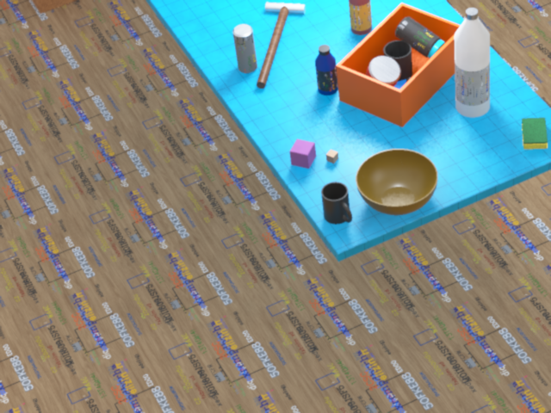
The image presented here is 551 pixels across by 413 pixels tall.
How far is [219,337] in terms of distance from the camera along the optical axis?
4837mm

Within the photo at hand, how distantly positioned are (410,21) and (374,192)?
0.53m

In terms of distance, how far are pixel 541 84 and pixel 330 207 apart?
188.8cm

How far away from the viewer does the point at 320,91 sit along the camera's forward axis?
4205 mm

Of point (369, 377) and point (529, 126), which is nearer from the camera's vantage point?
point (529, 126)

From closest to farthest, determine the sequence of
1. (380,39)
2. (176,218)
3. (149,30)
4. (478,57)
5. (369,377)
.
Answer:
(478,57)
(380,39)
(369,377)
(176,218)
(149,30)

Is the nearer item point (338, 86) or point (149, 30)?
point (338, 86)

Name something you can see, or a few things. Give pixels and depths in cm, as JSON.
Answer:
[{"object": "bowl", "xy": [397, 181], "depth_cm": 394.4}, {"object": "can", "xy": [244, 48], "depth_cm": 423.3}]

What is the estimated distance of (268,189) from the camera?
5266mm

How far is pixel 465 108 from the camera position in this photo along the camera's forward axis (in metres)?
4.08

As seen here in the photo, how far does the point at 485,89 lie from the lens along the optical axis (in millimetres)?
4039

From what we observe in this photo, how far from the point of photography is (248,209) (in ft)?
17.09

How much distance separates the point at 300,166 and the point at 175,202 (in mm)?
1309

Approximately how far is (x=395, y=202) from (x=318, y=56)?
48.4cm

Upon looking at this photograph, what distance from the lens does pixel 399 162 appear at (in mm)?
3942

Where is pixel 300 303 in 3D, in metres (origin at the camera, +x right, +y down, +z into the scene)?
(0.078, 0.298, 4.903)

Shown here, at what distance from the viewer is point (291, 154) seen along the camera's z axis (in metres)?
4.00

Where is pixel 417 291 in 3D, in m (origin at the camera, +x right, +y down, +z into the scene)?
(0.437, 0.260, 4.892)
